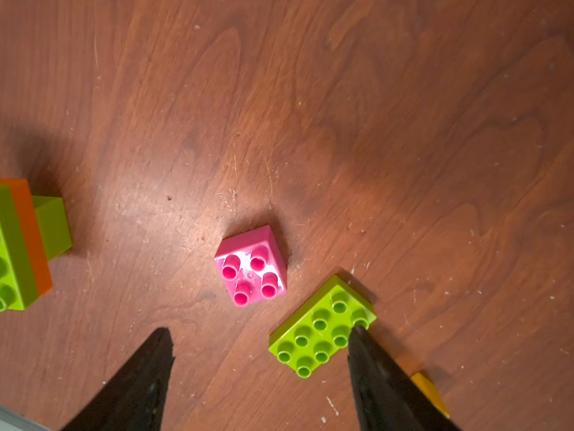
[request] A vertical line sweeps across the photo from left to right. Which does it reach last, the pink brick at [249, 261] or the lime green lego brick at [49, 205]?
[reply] the pink brick
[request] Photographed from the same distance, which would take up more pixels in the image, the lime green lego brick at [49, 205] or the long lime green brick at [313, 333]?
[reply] the long lime green brick
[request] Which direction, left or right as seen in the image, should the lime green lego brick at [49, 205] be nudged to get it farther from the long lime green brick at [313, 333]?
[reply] left
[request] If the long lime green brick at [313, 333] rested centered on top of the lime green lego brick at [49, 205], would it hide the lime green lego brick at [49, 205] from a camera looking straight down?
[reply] yes
